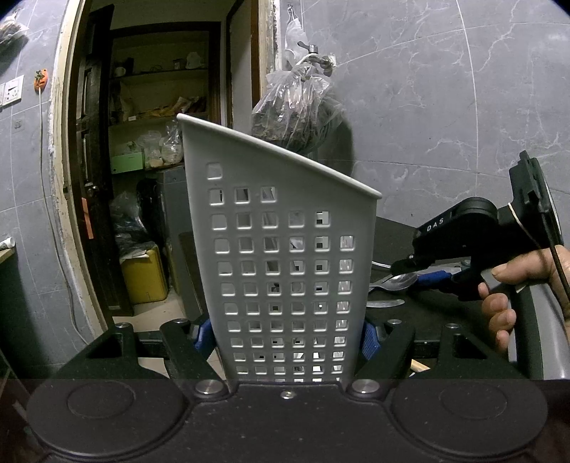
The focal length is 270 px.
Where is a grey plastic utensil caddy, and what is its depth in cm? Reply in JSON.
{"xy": [285, 256], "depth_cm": 9.7}
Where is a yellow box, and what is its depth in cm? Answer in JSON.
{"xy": [144, 278], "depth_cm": 153.3}
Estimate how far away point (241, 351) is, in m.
0.112
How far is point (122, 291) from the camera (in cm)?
142.2
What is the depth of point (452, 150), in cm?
43.1
